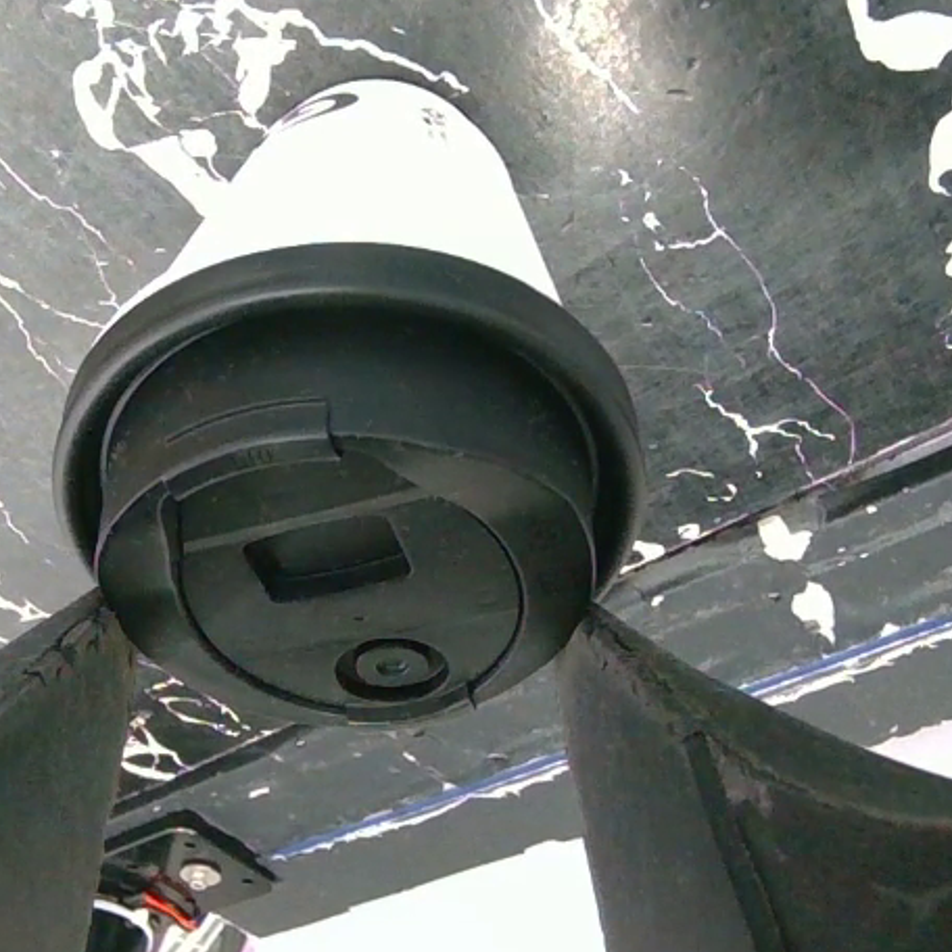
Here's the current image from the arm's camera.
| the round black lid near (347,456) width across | 8.2 cm |
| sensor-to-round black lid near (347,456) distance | 10.8 cm |
